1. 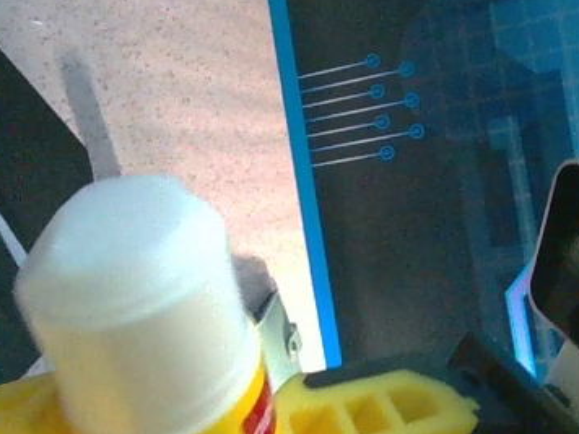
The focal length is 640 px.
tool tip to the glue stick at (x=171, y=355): 37mm
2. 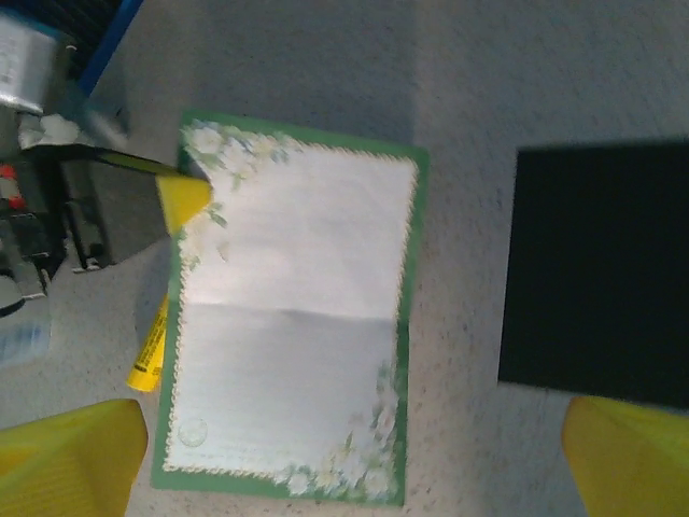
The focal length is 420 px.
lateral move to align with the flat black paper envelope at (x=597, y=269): Right 162mm
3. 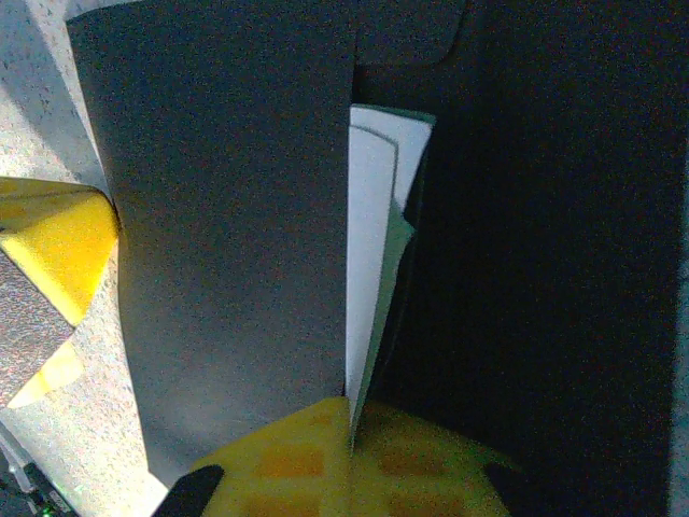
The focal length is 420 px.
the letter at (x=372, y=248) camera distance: 70mm
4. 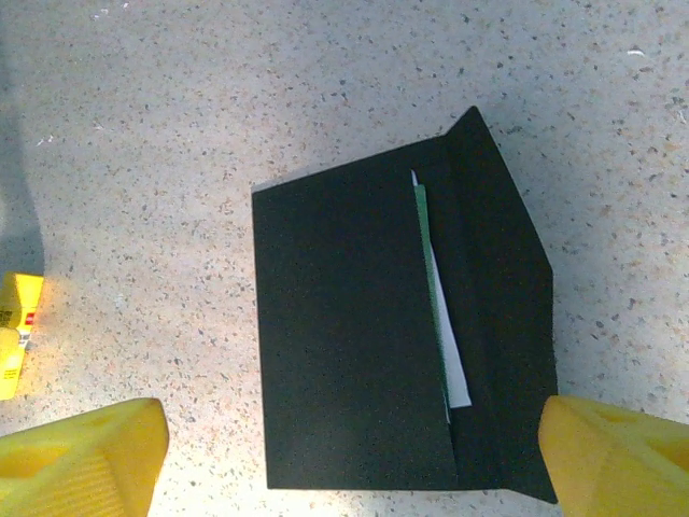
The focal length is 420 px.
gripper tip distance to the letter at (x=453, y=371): 123mm
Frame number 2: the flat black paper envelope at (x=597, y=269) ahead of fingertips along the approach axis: 175mm
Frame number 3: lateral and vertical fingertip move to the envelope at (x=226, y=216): Left 30mm, up 37mm
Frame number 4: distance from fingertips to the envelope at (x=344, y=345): 134mm
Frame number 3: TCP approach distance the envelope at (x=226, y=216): 28mm
